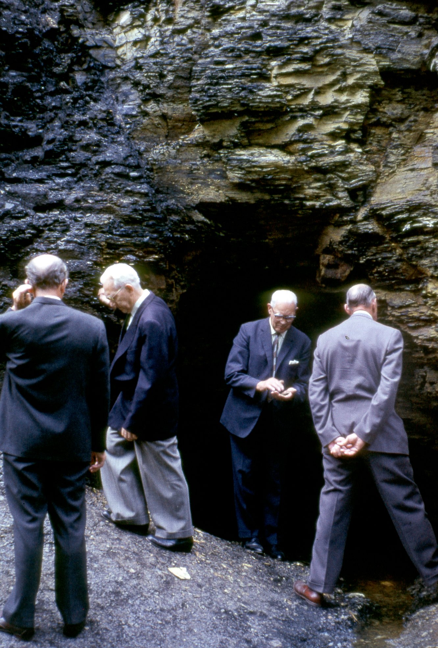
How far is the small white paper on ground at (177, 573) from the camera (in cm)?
381.2
